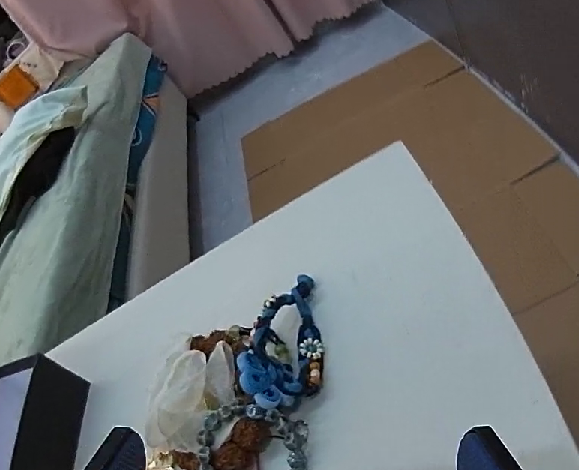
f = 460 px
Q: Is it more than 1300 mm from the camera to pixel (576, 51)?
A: No.
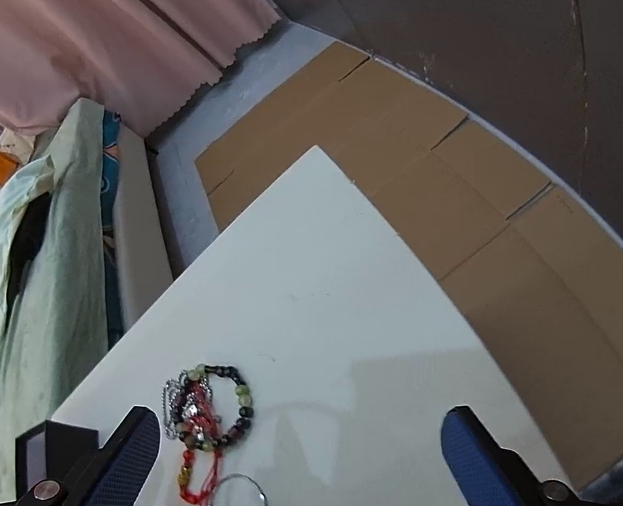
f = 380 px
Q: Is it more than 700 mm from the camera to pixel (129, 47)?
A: Yes.
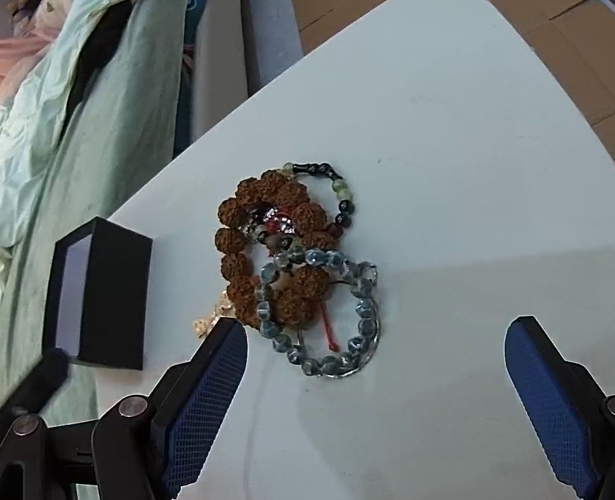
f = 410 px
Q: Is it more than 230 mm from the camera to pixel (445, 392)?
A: No.
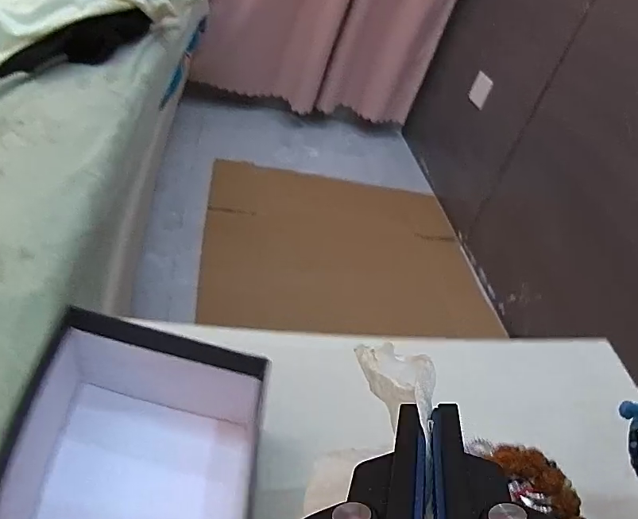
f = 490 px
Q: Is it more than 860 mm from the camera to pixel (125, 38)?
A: No.
